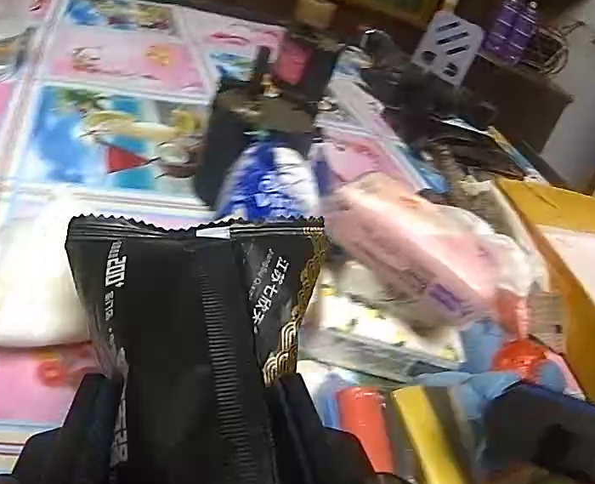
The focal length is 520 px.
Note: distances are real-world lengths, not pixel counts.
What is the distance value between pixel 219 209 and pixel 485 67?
4.979 ft

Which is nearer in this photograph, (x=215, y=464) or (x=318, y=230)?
(x=215, y=464)

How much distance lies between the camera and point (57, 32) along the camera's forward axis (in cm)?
43.7

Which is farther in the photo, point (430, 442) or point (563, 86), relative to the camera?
point (563, 86)

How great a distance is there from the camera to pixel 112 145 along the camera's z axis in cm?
30.8

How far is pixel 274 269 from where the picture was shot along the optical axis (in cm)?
13.2

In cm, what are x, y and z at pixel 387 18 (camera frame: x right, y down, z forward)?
(28.9, -65.8, 144.9)

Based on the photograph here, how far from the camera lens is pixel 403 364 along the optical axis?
0.752 feet

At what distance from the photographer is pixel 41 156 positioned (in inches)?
10.77

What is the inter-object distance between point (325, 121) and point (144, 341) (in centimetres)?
38.1

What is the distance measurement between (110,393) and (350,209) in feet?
0.450

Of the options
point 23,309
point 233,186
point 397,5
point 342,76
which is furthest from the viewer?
point 397,5

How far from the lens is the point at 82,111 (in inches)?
12.97

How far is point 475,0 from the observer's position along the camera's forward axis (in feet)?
5.235

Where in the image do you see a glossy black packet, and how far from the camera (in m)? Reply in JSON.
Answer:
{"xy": [195, 359], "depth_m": 0.101}

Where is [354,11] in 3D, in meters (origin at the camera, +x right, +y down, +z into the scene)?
(0.187, -0.657, 1.404)

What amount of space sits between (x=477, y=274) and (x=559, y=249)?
26.7 centimetres

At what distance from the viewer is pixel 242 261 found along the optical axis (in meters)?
0.126
